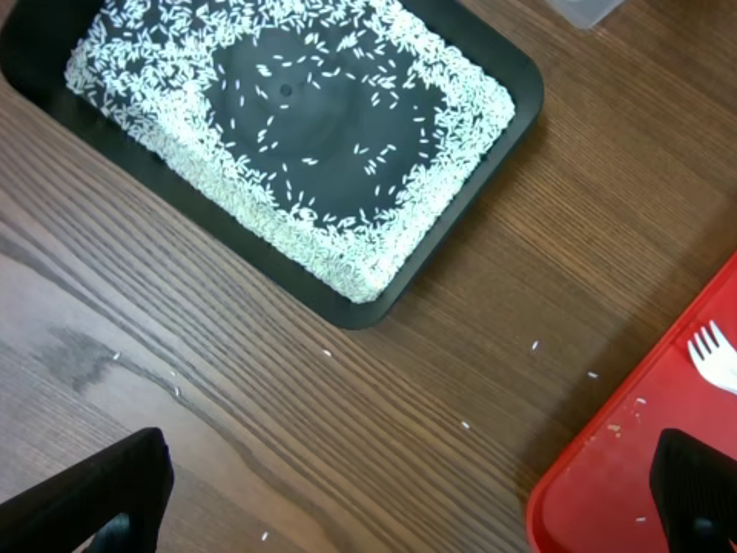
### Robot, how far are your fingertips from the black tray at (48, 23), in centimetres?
34.8 centimetres

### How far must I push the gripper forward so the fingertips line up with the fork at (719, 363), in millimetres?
196 millimetres

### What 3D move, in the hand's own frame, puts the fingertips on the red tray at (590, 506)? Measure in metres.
right by 0.122 metres / down by 0.223 metres / forward by 0.170 metres

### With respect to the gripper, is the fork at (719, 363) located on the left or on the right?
right

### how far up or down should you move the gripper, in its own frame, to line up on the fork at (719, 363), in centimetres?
down by 12.1 centimetres

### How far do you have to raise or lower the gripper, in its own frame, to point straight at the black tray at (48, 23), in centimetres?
up by 7.9 centimetres

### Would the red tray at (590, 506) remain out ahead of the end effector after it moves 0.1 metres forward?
yes

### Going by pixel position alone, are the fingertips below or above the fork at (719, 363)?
below

